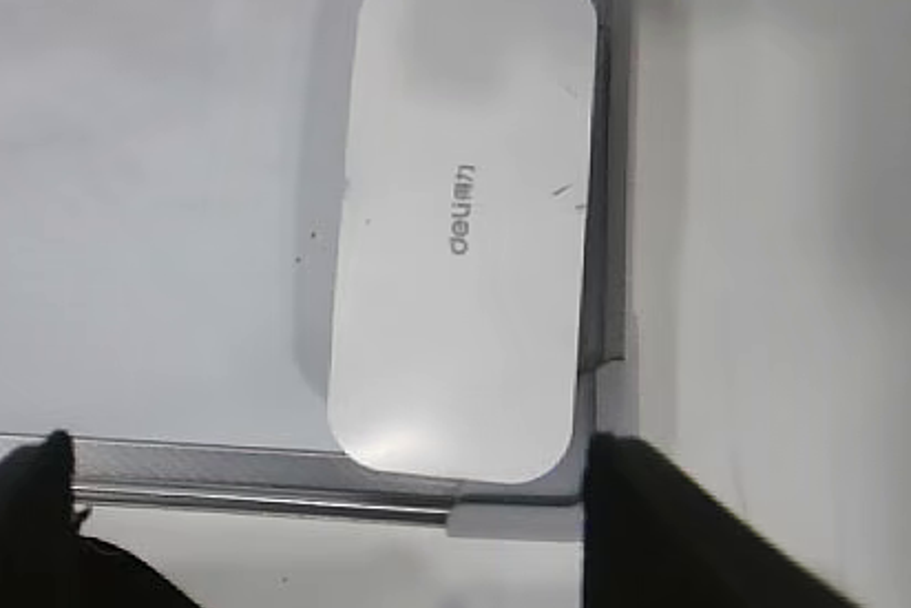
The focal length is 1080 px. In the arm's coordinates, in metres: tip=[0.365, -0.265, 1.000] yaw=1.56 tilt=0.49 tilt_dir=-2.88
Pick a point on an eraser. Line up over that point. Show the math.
Eraser: pixel (465, 222)
Going straight down, the gripper lands at: (396, 411)
Error right in the image ≈ 0.017 m
Error up in the image ≈ 0.047 m
Image right, in the arm's axes = (cos(yaw), sin(yaw)) = (cos(1.56), sin(1.56)) = (0.011, 1.000)
Image up, in the arm's axes = (-sin(yaw), cos(yaw)) = (-1.000, 0.011)
Move = error right × image right + error up × image up = 0.017 × (0.011, 1.000) + 0.047 × (-1.000, 0.011) = (-0.047, 0.018) m
New position = tip + move = (0.365, -0.265) + (-0.047, 0.018) = (0.318, -0.247) m
Distance to move = √((-0.047)² + 0.018²) = 0.050 m
Lined up to begin with (within 0.02 m)? 0.050 ≥ 0.02, so no
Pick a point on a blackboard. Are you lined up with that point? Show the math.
Blackboard: pixel (65, 85)
Going straight down, the gripper lands at: (396, 411)
Error right in the image ≈ -0.098 m
Error up in the image ≈ 0.092 m
Image right, in the arm's axes = (cos(yaw), sin(yaw)) = (cos(1.56), sin(1.56)) = (0.011, 1.000)
Image up, in the arm's axes = (-sin(yaw), cos(yaw)) = (-1.000, 0.011)
Move = error right × image right + error up × image up = -0.098 × (0.011, 1.000) + 0.092 × (-1.000, 0.011) = (-0.093, -0.097) m
New position = tip + move = (0.365, -0.265) + (-0.093, -0.097) = (0.272, -0.362) m
Distance to move = √((-0.093)² + (-0.097)²) = 0.134 m
Lined up (within 0.02 m)? 0.134 ≥ 0.02, so no
